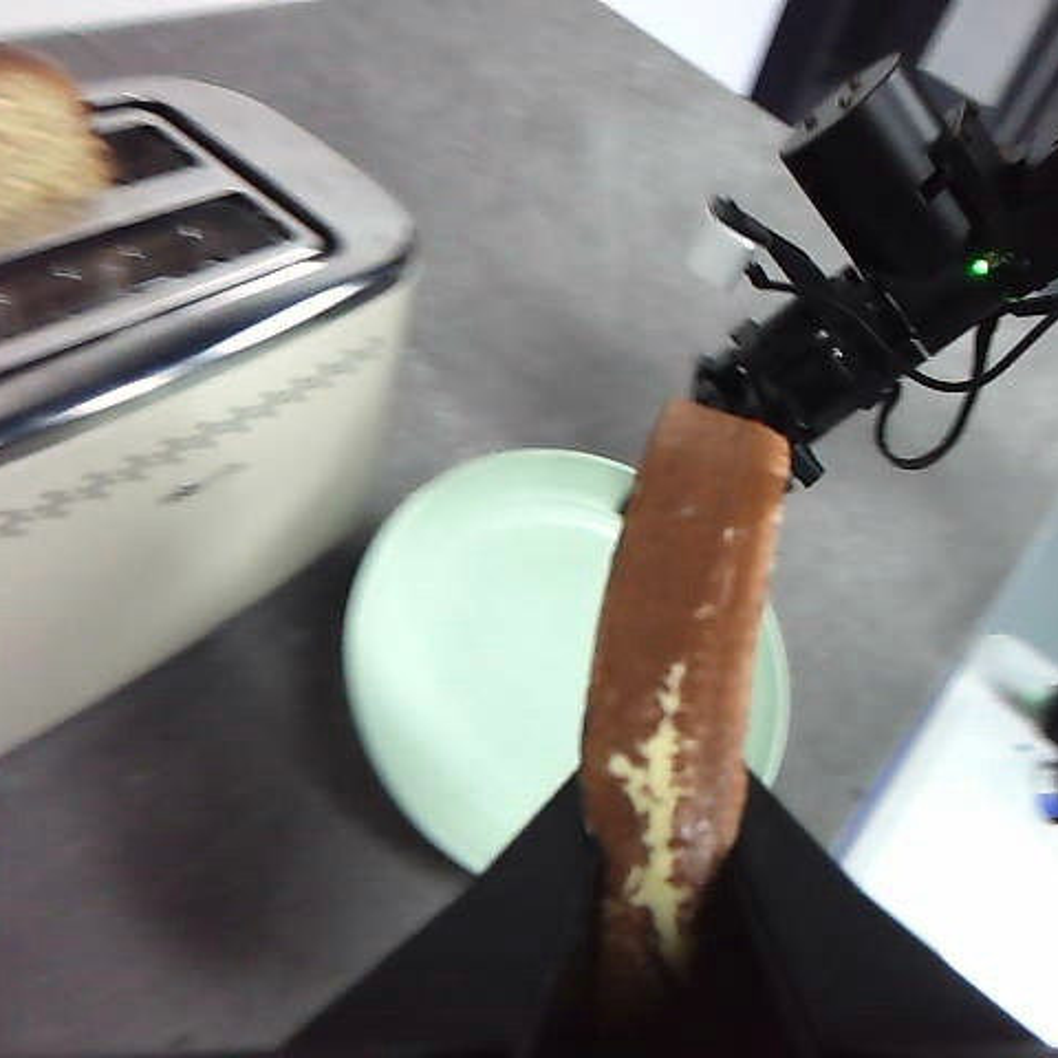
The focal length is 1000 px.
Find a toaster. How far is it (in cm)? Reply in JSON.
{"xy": [139, 439], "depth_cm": 32.6}
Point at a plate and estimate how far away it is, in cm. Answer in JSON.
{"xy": [470, 660], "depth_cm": 46.8}
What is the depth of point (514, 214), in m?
0.789
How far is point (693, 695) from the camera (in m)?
0.083
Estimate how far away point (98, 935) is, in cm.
37.3
